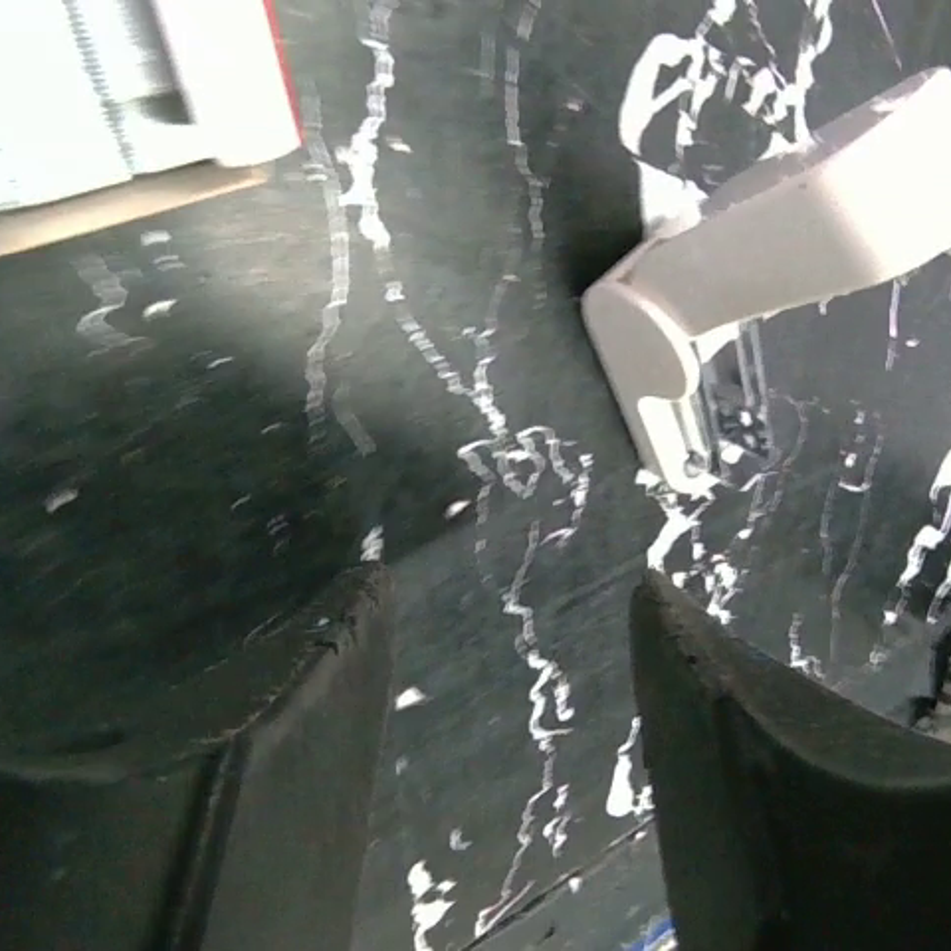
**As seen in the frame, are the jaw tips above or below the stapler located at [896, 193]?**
In the frame, the jaw tips are below the stapler located at [896, 193].

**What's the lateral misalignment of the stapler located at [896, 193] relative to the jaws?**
That's 4.3 cm right.

